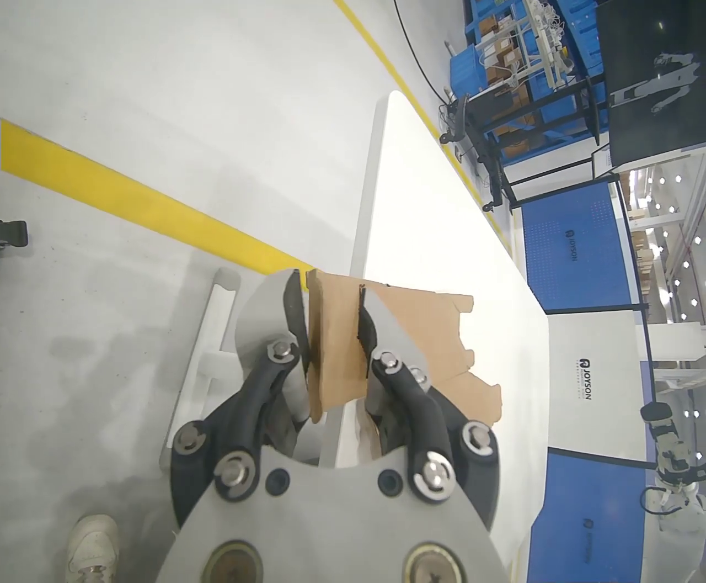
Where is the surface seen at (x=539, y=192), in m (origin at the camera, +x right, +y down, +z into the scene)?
(2.613, -1.340, 3.284)

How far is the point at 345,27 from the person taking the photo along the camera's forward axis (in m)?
1.27

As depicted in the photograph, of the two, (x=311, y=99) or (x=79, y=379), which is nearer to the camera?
(x=79, y=379)

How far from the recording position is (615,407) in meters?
2.25

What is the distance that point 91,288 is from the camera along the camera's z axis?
0.53m

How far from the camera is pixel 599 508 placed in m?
2.10

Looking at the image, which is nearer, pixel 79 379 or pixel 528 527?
pixel 79 379

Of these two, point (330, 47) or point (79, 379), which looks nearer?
point (79, 379)

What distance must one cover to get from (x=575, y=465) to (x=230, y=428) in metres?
3.61

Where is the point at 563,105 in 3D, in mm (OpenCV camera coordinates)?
(1888, -1592, 2023)

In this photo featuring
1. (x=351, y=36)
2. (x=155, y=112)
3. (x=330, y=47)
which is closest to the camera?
(x=155, y=112)

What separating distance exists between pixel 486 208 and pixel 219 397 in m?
2.83

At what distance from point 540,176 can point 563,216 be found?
691 mm

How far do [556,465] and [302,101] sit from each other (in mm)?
3656

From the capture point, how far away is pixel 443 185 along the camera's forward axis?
0.31 meters

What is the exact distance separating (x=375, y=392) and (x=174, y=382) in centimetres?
68.8

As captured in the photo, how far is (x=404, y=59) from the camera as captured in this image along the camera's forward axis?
1.72 metres

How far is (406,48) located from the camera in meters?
1.76

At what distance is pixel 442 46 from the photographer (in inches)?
93.07

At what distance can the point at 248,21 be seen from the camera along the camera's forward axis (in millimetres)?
859

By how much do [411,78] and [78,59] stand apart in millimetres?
1924

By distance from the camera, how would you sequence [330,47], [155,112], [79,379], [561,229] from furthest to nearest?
1. [561,229]
2. [330,47]
3. [155,112]
4. [79,379]

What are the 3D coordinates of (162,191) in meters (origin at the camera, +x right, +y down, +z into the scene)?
(-0.436, -0.262, 0.638)
